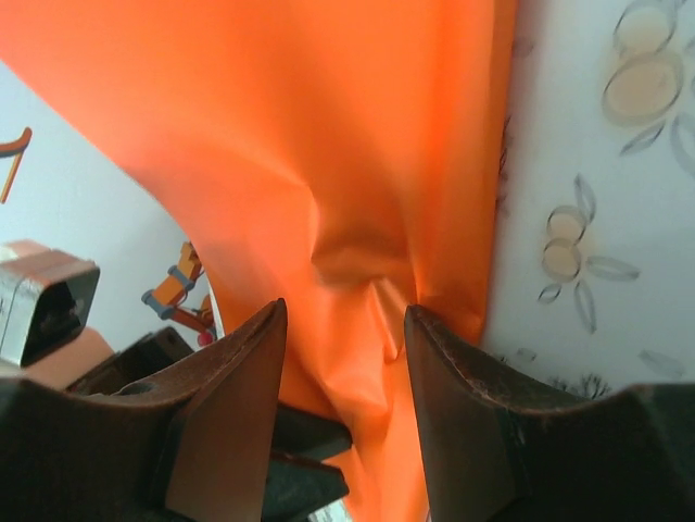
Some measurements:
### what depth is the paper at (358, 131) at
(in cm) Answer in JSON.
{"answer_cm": 13.4}

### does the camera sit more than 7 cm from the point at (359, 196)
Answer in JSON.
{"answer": true}

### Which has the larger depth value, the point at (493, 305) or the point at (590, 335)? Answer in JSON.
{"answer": "point at (493, 305)"}

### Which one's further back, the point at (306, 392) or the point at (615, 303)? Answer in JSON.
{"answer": "point at (306, 392)"}

